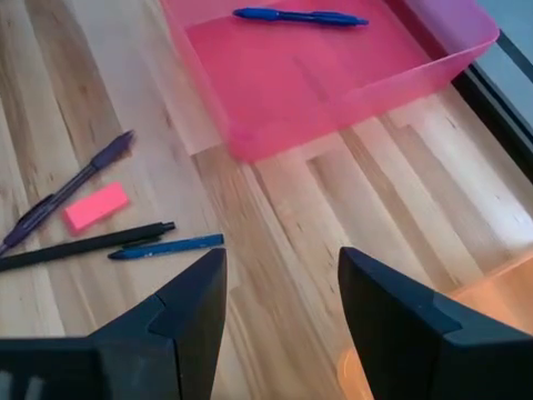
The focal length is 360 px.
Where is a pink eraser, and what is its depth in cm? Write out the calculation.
Location: (96, 208)
Edges: (65, 224), (123, 190)
Size in the image = √((123 - 65)² + (224 - 190)²) = 67 px
Real size ≈ 5.0 cm
Distance = focal length · real size / size in the image = 360 · 5.0 / 67 = 26.9 cm
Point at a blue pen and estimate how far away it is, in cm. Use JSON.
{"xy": [301, 17], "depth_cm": 37.4}
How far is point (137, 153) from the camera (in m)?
0.307
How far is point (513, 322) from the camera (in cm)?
27.9
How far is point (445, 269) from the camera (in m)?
0.292
